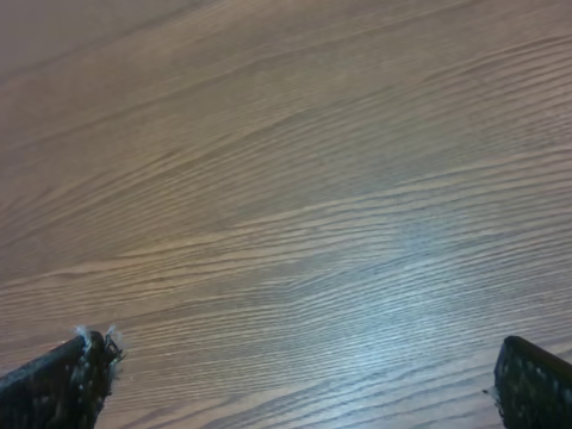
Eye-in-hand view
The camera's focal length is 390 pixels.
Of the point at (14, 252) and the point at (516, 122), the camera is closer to the point at (516, 122).
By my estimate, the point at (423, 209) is 35 cm from the camera.
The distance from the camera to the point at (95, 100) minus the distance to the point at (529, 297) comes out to 27 cm.
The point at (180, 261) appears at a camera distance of 42 cm.
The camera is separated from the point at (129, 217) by 46 cm.
